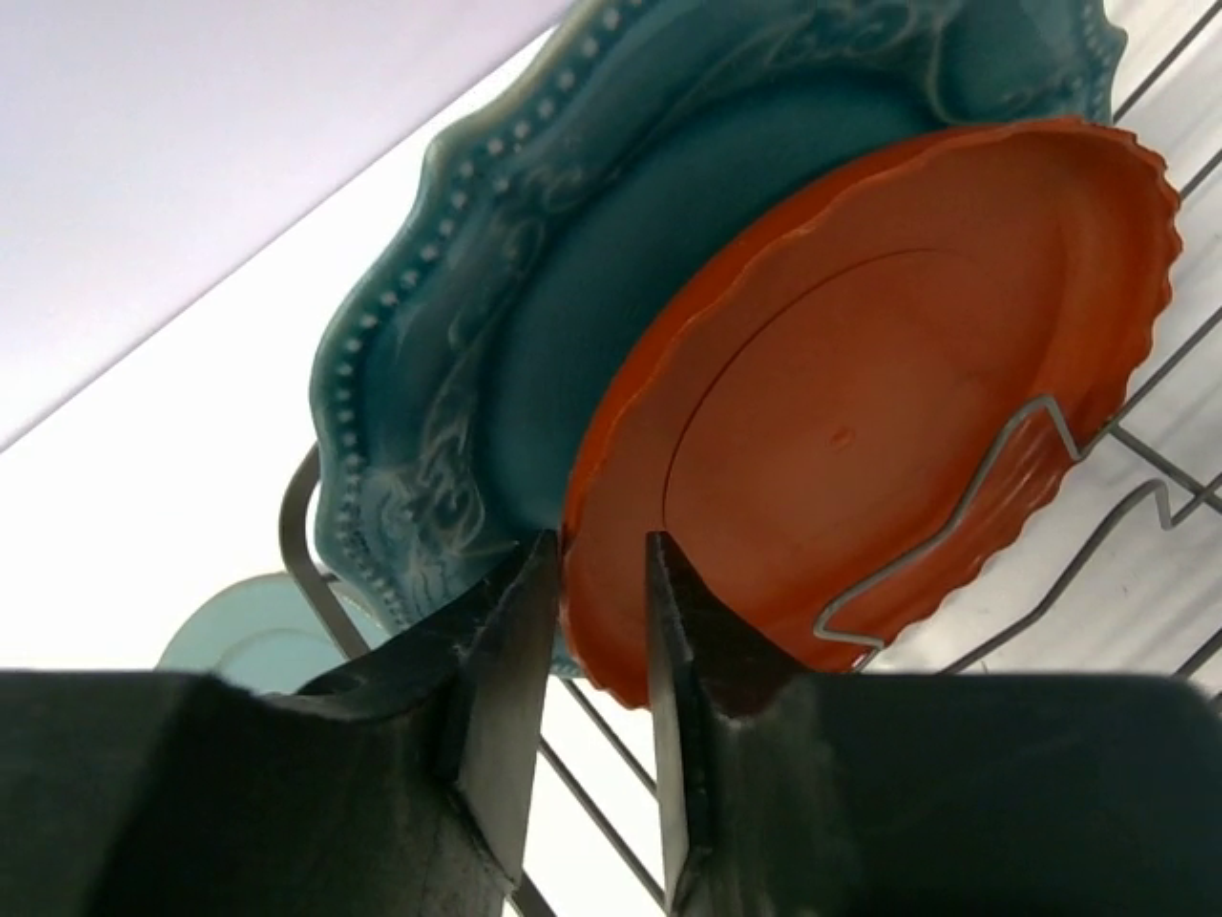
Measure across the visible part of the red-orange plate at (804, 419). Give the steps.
True span ~ 15.6 cm
Edge pixels: (577, 658), (1124, 133)
Apparent span = sqrt((1124 - 577)**2 + (658 - 133)**2) = 758 px
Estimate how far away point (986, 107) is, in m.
0.155
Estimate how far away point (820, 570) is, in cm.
20.9
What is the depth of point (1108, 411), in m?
0.204
